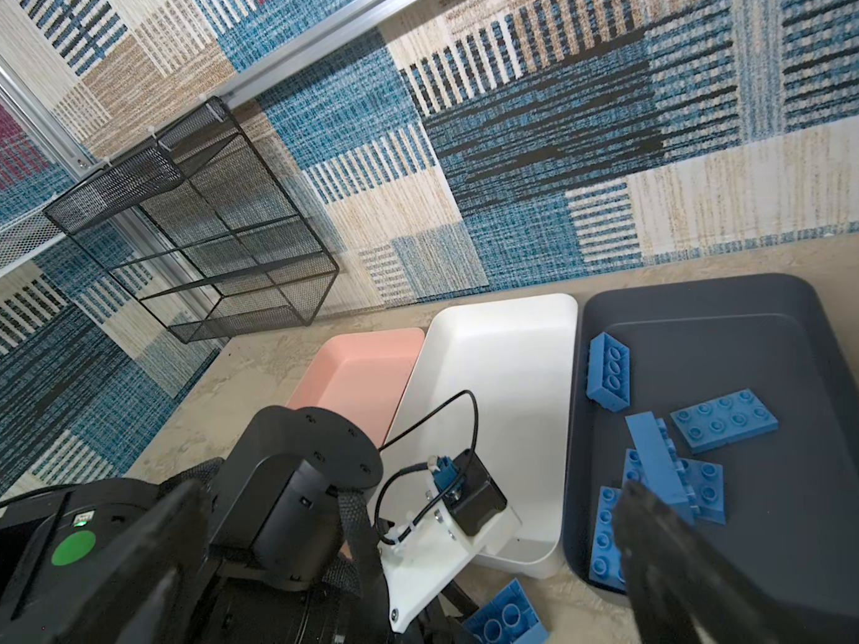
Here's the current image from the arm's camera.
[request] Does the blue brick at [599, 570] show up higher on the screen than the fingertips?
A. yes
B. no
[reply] B.
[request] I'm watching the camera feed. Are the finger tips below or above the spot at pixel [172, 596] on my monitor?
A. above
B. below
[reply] A.
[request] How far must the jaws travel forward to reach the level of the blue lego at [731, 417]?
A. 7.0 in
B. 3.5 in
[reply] A.
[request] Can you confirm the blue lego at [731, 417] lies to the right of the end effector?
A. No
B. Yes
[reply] B.
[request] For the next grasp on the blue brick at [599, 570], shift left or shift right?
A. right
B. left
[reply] A.
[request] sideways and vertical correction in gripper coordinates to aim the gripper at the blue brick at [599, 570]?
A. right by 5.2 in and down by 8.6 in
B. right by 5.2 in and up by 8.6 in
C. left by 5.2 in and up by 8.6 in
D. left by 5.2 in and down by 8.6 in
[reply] A.
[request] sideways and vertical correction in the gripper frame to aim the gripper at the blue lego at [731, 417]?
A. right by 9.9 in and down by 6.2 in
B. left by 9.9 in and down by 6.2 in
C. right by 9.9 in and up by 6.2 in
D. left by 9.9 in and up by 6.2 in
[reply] A.
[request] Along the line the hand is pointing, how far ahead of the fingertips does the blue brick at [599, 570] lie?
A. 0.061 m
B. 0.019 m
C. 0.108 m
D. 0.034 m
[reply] C.
